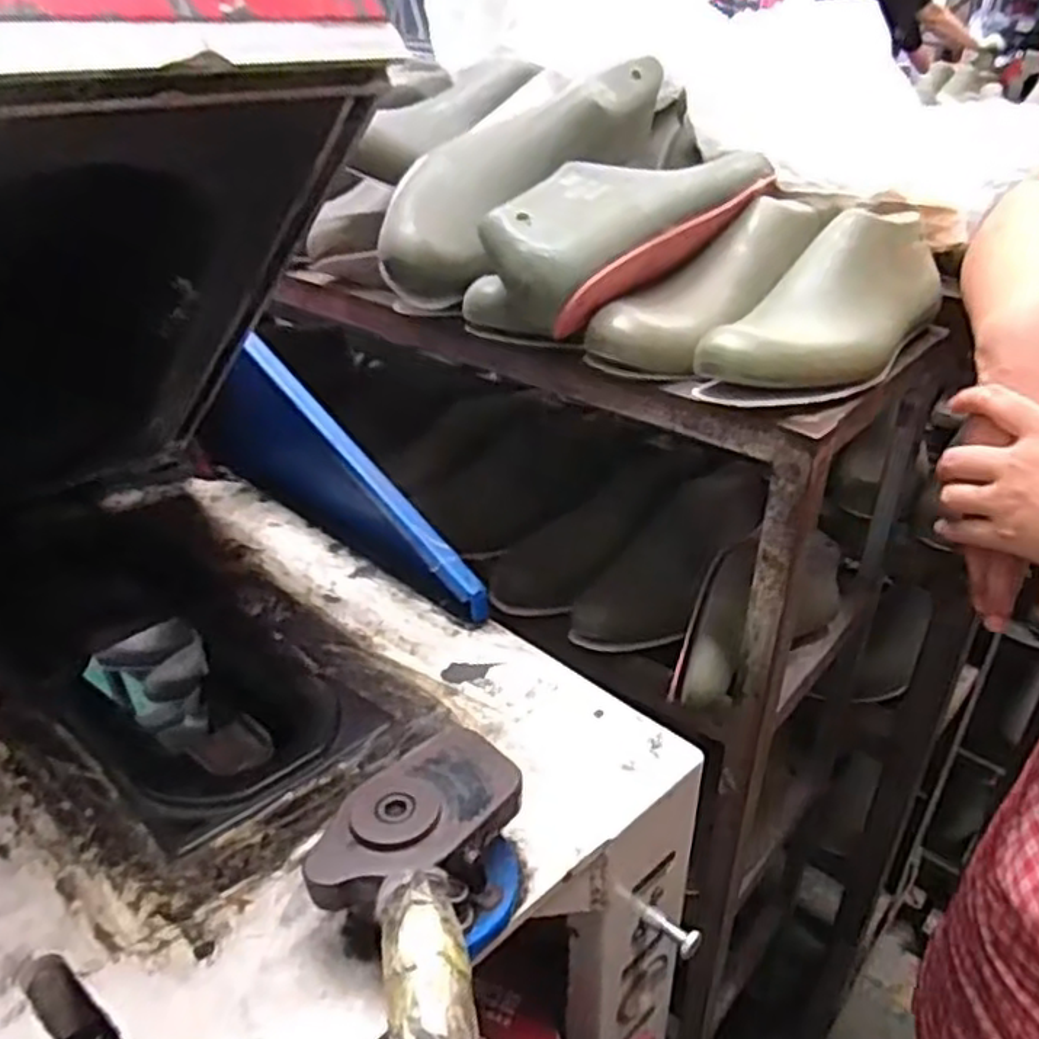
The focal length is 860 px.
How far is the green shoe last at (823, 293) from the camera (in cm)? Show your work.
Edge pixels: (726, 384), (914, 211)
Actual size ≈ 16.9 cm
Size in pixels = √((914 − 726)² + (384 − 211)²) = 255 px
Distance = focal length × actual size / size in pixels = 860 × 16.9 / 255 = 57.0 cm
